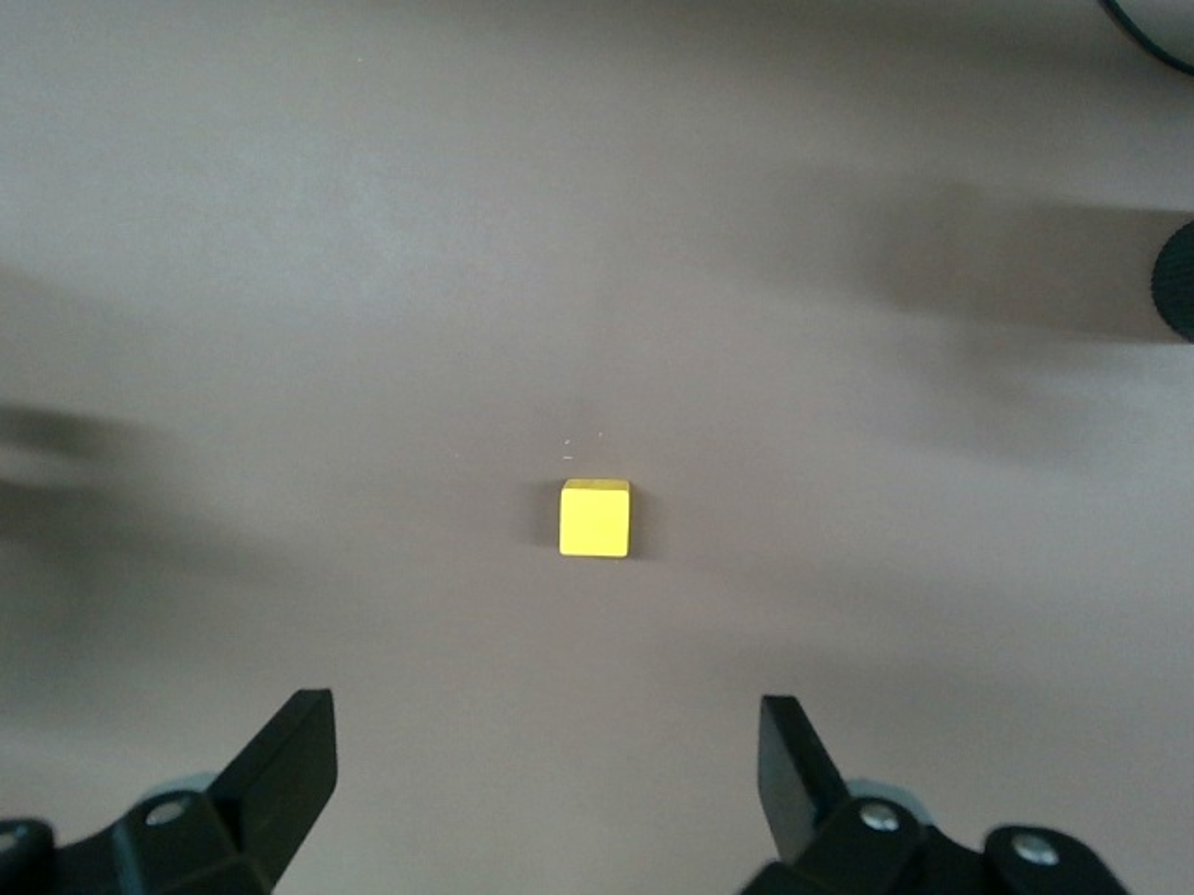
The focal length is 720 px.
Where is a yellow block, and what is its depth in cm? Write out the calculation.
Pixel: (597, 519)
Edge pixels: (596, 480), (596, 556)
Apparent size = 556 - 480 = 76 px
Actual size ≈ 5.6 cm
Distance = focal length * actual size / apparent size = 720 * 5.6 / 76 = 53.1 cm
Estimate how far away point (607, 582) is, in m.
0.58
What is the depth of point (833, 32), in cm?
52.0
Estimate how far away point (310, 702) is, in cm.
13.9
